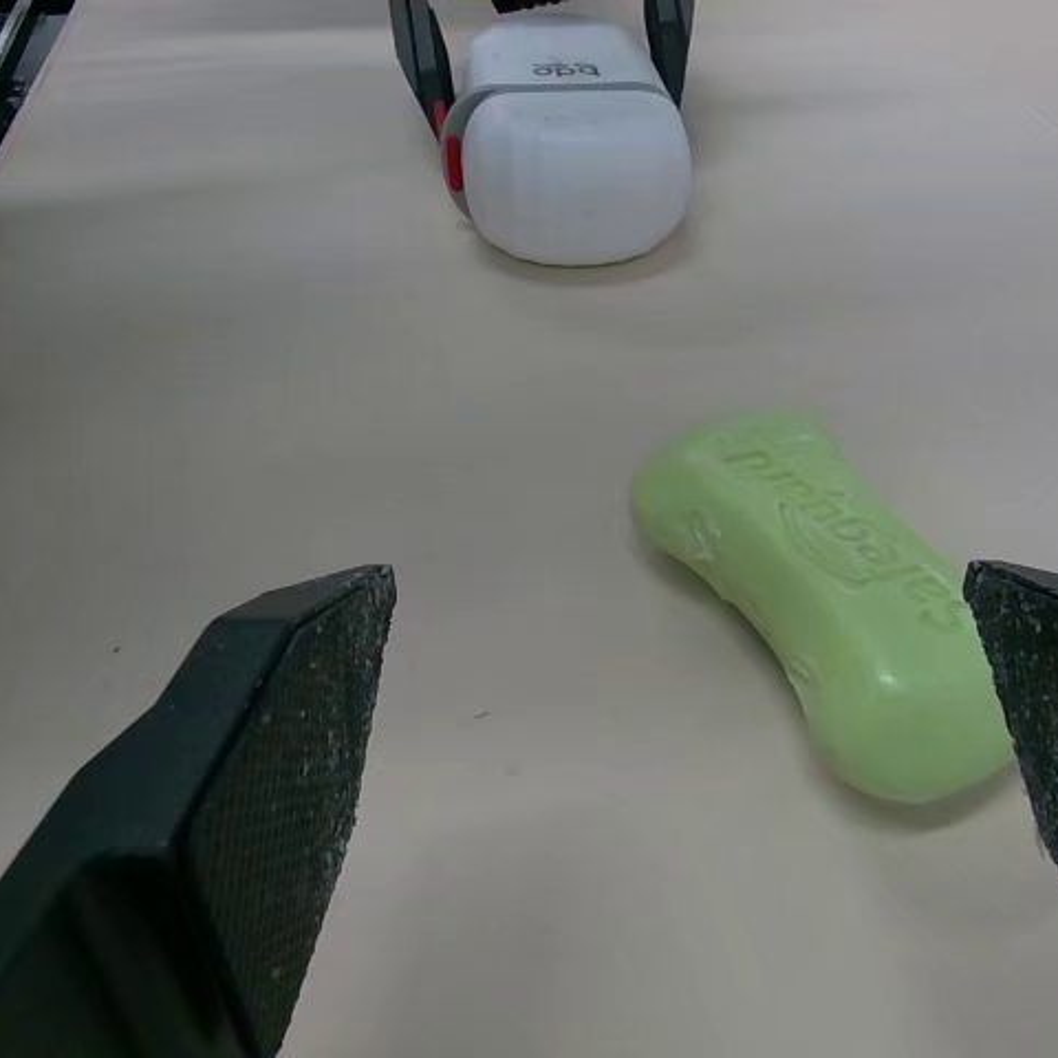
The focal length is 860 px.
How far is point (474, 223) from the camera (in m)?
0.260
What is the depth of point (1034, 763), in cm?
8.9
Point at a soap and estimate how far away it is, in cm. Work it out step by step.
Pixel: (832, 596)
Opposite edges: (777, 653), (921, 537)
Span in pixels = √((921 − 777)² + (653 − 537)²) = 185 px
True span ≈ 3.6 cm
Distance = focal length × true span / span in pixels = 860 × 3.6 / 185 = 16.7 cm
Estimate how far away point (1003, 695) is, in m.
0.095
